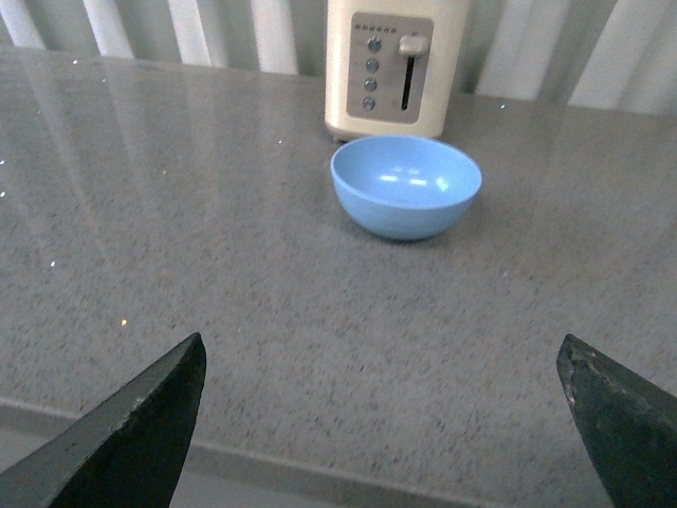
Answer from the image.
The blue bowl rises 2.3 inches from the counter.
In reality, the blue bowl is 4.9 inches wide.
